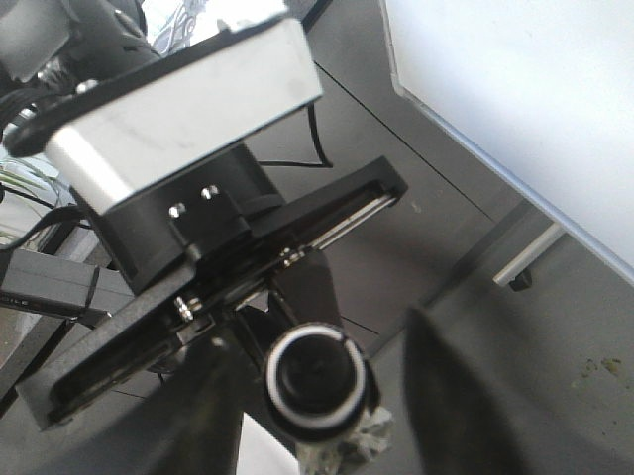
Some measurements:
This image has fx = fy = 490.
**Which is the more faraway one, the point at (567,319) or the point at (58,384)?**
The point at (567,319).

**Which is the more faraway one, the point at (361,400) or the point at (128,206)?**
The point at (128,206).

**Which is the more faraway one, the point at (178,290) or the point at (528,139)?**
The point at (528,139).

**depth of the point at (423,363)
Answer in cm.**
9.0 cm.

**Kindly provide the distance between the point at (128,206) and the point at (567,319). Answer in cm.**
110.7 cm.

